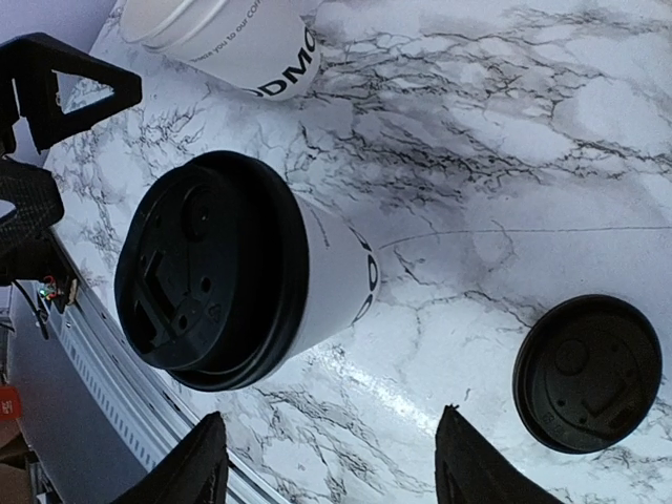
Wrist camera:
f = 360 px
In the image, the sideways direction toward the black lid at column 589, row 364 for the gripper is right.
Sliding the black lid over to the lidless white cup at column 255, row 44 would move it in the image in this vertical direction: up.
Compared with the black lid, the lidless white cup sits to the left in the photo.
